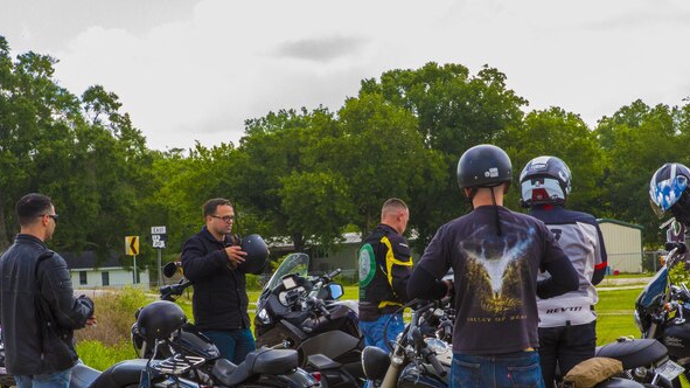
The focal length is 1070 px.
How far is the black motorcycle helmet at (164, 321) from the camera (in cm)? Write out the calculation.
Edge pixels: (136, 321), (186, 321)
Physical span ≈ 33.1 cm
Span in pixels = 186 − 136 = 50 px
Distance = focal length × physical span ÷ span in pixels = 1070 × 33.1 ÷ 50 = 708.3 cm
